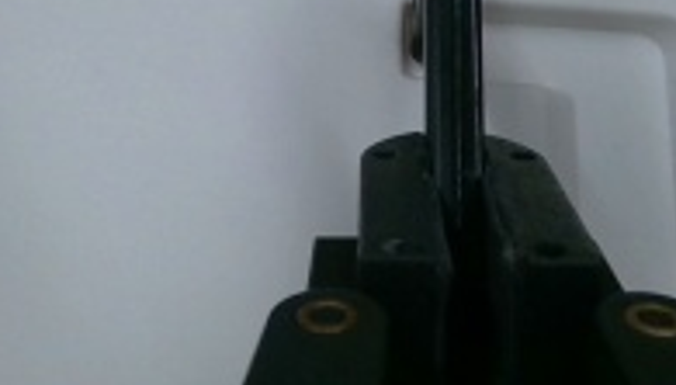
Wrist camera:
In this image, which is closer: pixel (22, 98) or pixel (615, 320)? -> pixel (615, 320)
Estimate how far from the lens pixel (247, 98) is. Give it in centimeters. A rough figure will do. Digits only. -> 14
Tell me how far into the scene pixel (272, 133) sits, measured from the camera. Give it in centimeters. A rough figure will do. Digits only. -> 14
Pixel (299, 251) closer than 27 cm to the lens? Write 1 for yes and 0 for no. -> 1
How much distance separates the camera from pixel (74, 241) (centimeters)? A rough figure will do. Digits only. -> 12
